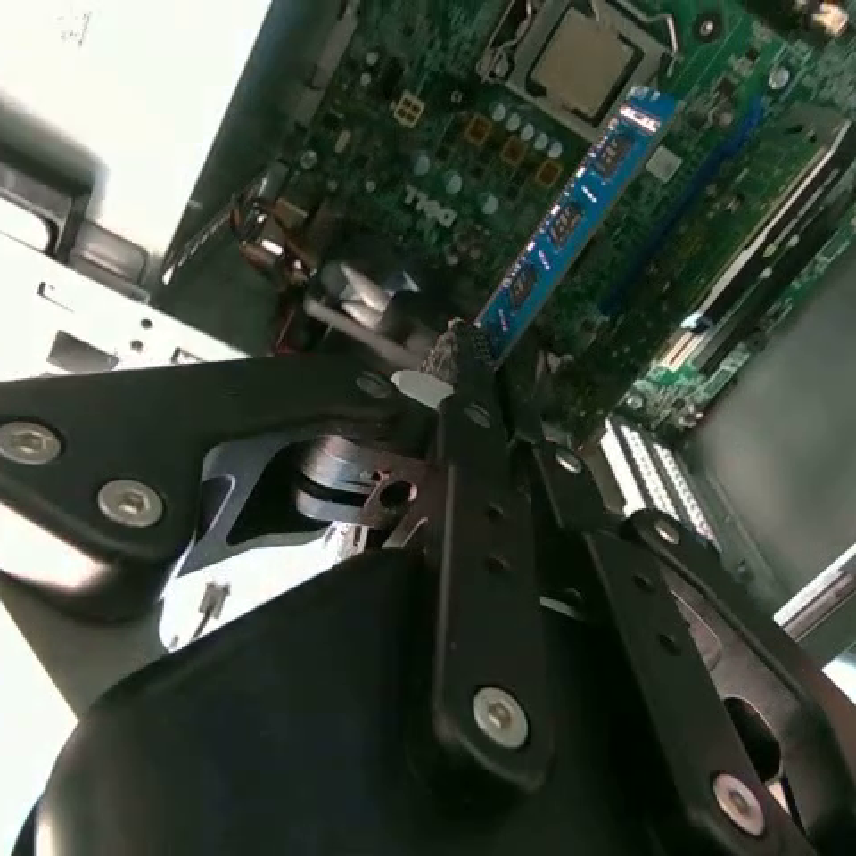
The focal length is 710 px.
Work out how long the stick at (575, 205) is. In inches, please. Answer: 2.5 inches
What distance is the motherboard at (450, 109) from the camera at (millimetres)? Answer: 306 millimetres
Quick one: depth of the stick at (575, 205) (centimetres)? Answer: 15.6 centimetres
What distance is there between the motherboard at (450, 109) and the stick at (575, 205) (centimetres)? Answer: 17.5 centimetres
